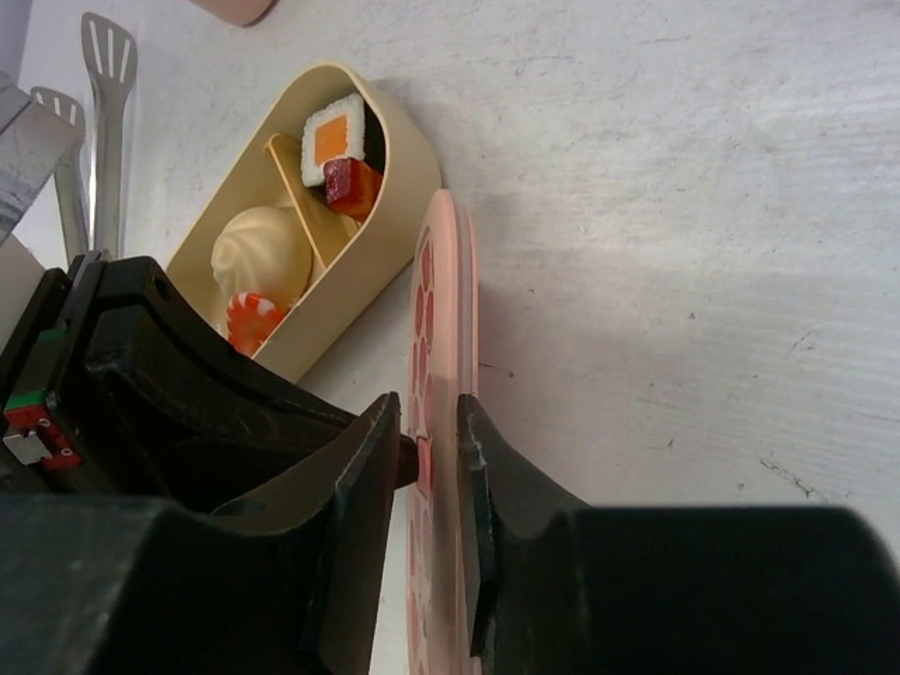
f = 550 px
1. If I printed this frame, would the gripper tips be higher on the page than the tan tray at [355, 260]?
no
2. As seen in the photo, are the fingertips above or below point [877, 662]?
above
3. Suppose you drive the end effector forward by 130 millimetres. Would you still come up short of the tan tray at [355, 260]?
no
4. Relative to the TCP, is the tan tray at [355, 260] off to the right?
no
